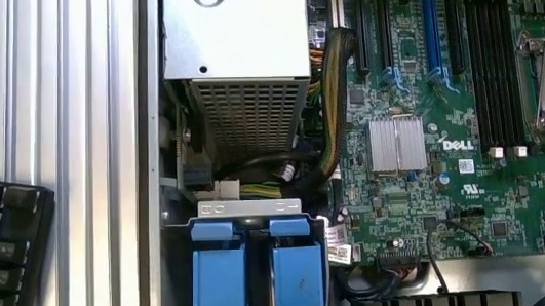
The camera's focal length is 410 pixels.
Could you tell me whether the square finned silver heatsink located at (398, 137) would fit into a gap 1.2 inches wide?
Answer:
no
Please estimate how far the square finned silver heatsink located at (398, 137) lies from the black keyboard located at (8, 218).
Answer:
11.6 inches
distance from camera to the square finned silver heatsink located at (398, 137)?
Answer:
12.3 inches
